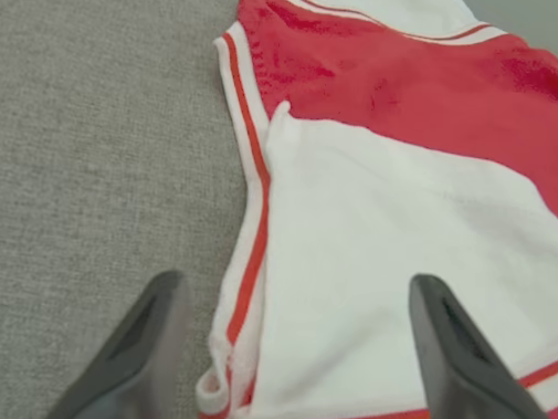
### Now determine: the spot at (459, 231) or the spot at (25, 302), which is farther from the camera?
the spot at (459, 231)

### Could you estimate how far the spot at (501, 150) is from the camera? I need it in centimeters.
approximately 25.4 cm

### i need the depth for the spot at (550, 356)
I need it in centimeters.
approximately 16.3 cm

